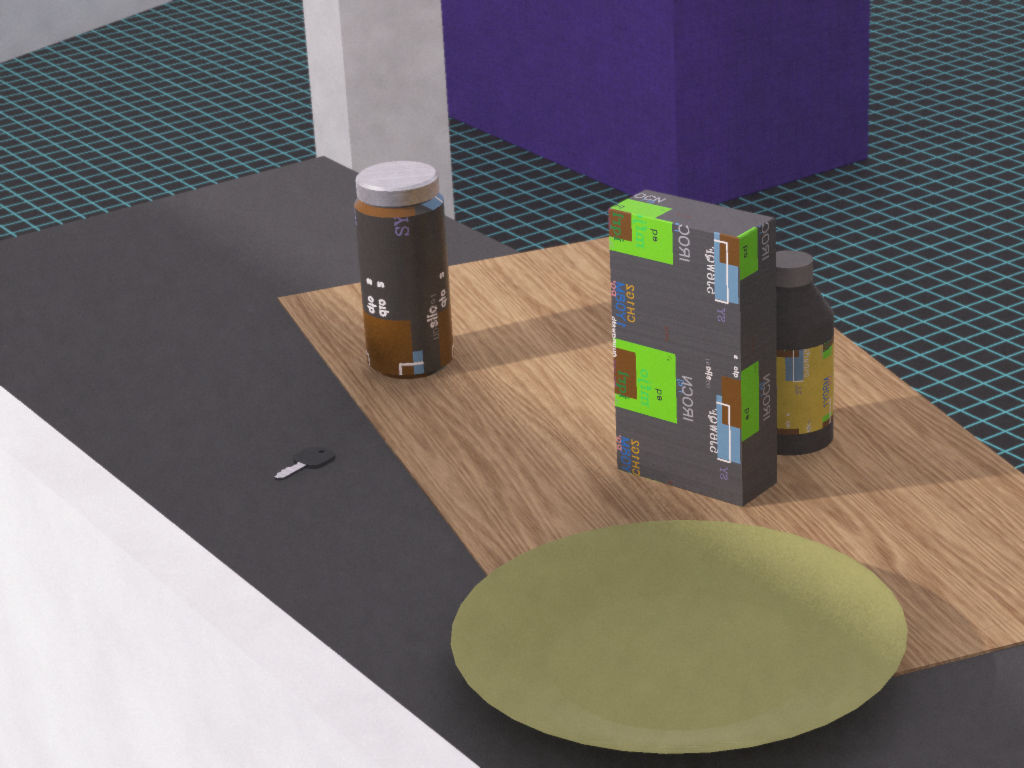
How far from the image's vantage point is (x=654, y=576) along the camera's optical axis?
55.10 inches

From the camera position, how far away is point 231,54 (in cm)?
541.2

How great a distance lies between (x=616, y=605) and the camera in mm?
1381

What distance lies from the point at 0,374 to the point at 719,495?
55.3 cm

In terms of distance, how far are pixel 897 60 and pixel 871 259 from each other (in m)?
1.125

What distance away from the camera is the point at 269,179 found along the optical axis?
2.083 m

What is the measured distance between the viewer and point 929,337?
381.9cm

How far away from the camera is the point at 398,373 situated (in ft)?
5.512

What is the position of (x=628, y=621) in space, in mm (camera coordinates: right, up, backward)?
(65, -134, -1364)

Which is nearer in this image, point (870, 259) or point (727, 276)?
point (727, 276)

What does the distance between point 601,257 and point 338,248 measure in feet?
0.700

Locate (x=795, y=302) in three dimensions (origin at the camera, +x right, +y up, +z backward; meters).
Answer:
(0.177, 0.051, -1.517)

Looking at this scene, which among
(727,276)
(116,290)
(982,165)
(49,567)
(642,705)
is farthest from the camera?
(982,165)

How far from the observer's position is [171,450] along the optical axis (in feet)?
5.275

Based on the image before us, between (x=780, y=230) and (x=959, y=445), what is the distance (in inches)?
107.93

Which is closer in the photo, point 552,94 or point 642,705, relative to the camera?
point 642,705

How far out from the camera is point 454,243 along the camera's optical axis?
6.313ft

